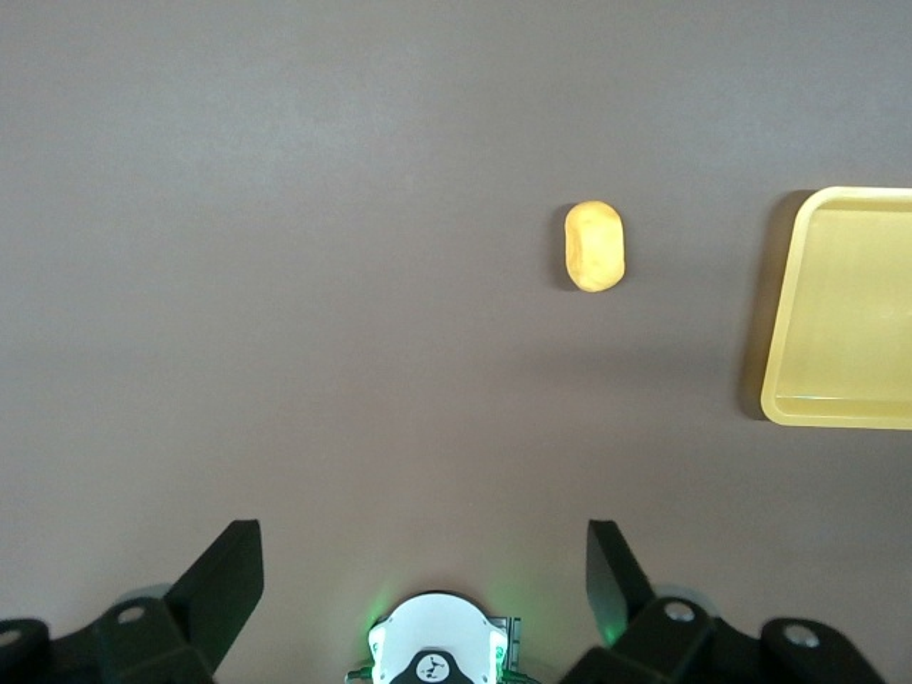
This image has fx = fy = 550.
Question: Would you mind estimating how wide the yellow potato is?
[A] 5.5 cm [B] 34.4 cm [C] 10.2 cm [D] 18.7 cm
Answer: A

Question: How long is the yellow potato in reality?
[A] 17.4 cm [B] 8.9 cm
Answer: B

